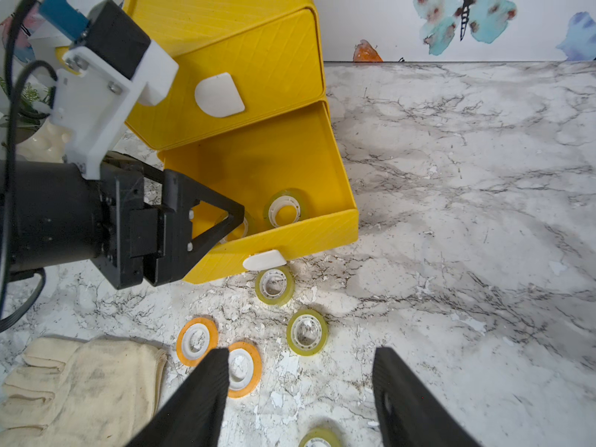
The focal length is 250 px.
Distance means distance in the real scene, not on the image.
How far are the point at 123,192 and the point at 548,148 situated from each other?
47.1 cm

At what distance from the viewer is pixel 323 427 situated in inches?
10.16

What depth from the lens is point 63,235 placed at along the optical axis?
0.116 m

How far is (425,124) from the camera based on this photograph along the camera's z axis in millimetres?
389

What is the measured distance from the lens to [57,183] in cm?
11.6

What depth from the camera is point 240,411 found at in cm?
27.9

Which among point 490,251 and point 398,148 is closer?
point 490,251

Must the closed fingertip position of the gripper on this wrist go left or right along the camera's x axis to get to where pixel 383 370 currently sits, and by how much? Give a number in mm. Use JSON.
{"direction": "right", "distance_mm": 30}

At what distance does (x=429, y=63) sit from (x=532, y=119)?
186mm

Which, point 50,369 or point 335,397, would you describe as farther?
point 50,369

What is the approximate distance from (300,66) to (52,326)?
494 mm

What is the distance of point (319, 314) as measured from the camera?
29.5cm

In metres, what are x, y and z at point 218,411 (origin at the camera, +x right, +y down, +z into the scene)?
(-0.027, 0.060, 0.086)

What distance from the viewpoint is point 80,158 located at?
133mm

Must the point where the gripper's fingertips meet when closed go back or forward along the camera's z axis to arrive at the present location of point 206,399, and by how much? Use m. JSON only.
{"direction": "back", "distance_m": 0.021}

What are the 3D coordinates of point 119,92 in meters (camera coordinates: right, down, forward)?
(-0.102, -0.070, 0.140)

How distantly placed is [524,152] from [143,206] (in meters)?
0.441

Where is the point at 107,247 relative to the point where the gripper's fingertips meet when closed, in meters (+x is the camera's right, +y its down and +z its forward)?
(-0.103, -0.038, 0.039)

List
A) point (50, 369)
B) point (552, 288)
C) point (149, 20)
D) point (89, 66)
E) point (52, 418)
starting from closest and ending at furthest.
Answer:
point (89, 66) → point (149, 20) → point (552, 288) → point (52, 418) → point (50, 369)

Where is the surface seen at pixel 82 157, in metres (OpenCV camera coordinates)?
(-0.116, -0.034, 0.133)

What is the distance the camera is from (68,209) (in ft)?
0.383

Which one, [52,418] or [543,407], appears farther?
[52,418]

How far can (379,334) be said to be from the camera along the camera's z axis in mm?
283

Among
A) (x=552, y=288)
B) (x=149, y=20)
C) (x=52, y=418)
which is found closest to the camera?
(x=149, y=20)

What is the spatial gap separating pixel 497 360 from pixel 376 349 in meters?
0.245

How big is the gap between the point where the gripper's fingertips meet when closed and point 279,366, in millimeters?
222

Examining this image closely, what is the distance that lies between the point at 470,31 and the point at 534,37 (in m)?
0.091
